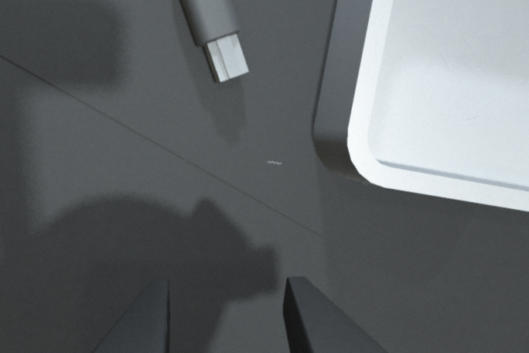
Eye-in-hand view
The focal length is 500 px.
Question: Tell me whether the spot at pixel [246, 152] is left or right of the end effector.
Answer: Right.

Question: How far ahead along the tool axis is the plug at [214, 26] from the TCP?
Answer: ~9.3 cm.

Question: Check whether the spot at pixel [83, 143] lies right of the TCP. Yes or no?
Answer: No.

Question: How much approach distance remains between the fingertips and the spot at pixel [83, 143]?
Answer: ~7.9 cm.

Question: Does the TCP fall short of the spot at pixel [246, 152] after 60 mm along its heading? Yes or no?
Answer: Yes.

